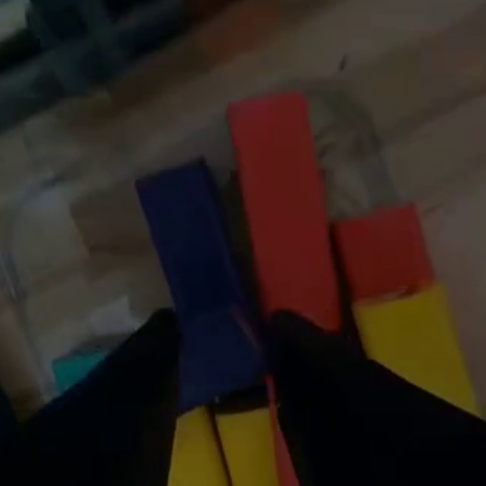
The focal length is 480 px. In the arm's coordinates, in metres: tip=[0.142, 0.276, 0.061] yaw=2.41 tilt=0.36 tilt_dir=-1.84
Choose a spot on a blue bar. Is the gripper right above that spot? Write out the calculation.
Blue bar: at (195, 262)
Where the gripper would land: (240, 311)
Gap right in the image ≈ -0.014 m
Gap up in the image ≈ 0.014 m
Image right, in the arm's axes = (cos(yaw), sin(yaw)) = (cos(2.41), sin(2.41)) = (-0.744, 0.668)
Image up, in the arm's axes = (-sin(yaw), cos(yaw)) = (-0.668, -0.744)
Move = gap right * image right + gap up * image up = -0.014 * (-0.744, 0.668) + 0.014 * (-0.668, -0.744) = (0.001, -0.020) m
New position = tip + move = (0.142, 0.276) + (0.001, -0.020) = (0.143, 0.256) m
Distance to move = sqrt(0.001^2 + (-0.020)^2) = 0.02002 m
Lined up (within 0.02 m)? 0.02002 >= 0.02, so no
